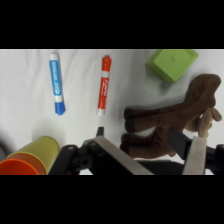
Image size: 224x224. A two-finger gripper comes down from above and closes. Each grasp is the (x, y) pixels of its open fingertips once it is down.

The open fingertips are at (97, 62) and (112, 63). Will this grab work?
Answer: No

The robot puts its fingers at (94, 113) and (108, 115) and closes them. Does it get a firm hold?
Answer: No

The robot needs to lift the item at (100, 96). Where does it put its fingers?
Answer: [[95, 86], [113, 88]]

